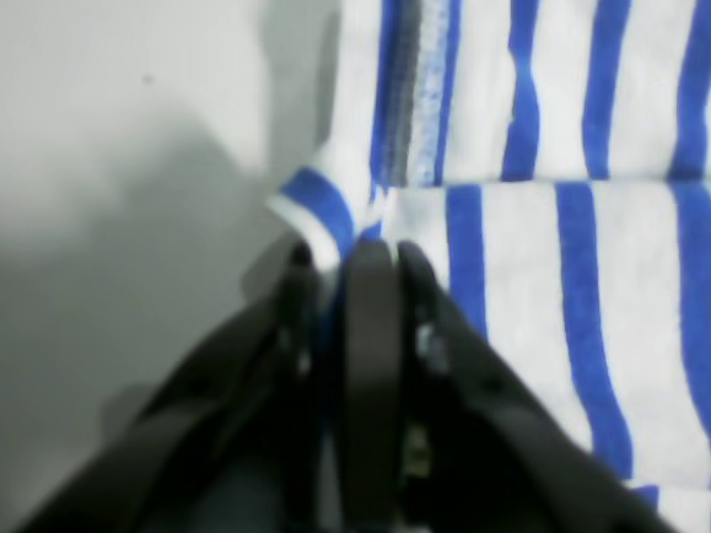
> What distance separates point (104, 382) from the camera? [inches]
Estimated at 6.6 inches.
> Give the 3D distance separating point (104, 382) and point (588, 497). [inches]
It's about 5.3 inches.
> Find the depth of point (149, 220). [inches]
Maybe 6.5 inches.
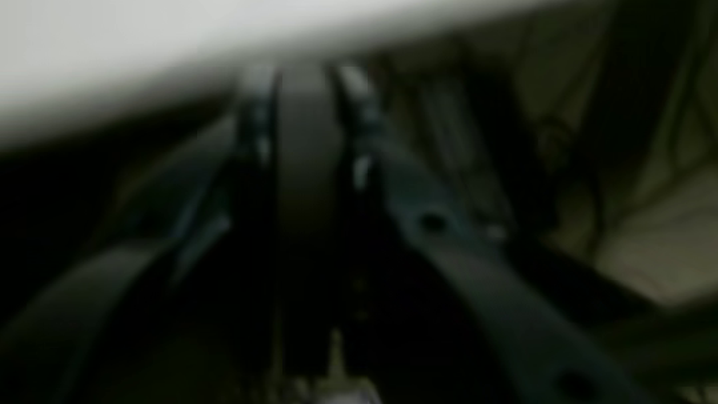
> What distance separates point (272, 46) from the camera? [inches]
Estimated at 5.5 inches.
> Give the 3D distance separating point (123, 294) and point (327, 207). [inches]
It's about 1.2 inches.
> Find the depth of point (123, 294). [inches]
Maybe 2.8 inches.
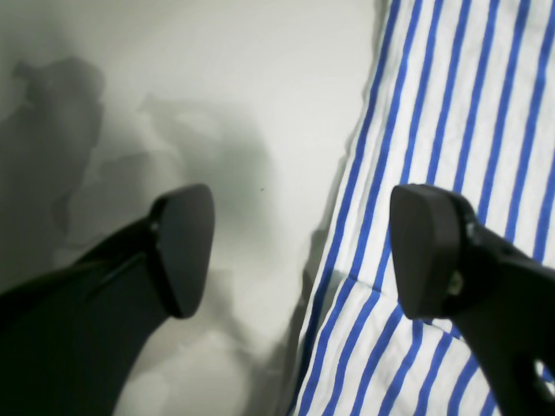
> What distance separates point (189, 371) from the camera? [inches]
Estimated at 9.0 inches.
> Give the 3D distance separating point (451, 100) and point (461, 252). [inches]
It's about 6.4 inches.
> Find the depth of point (280, 127). [inches]
Maybe 8.9 inches.
